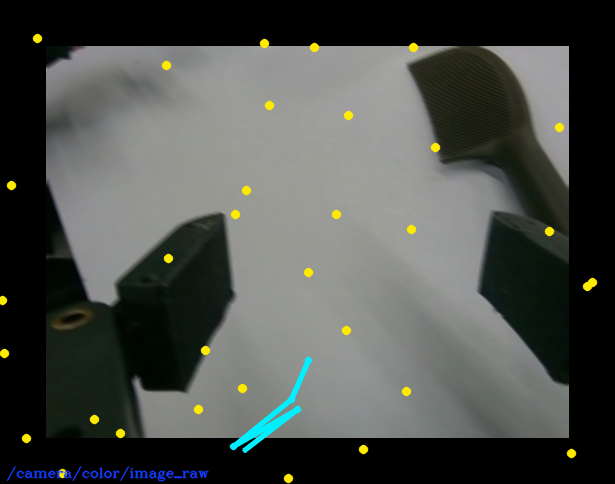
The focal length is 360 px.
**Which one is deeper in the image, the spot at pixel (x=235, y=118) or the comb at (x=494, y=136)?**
The spot at pixel (x=235, y=118) is the more distant one.

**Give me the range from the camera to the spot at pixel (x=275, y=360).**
Its depth is about 157 millimeters.

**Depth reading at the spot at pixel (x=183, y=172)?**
Looks like 261 millimeters.

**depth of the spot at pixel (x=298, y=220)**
I'd estimate 198 millimeters.

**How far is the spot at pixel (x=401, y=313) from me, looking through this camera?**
It's 148 millimeters away.

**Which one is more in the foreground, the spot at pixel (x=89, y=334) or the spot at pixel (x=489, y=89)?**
That's the spot at pixel (x=89, y=334).

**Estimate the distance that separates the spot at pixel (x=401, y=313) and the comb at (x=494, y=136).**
approx 103 millimeters

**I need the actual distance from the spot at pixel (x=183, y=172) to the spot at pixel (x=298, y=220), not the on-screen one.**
Around 111 millimeters.

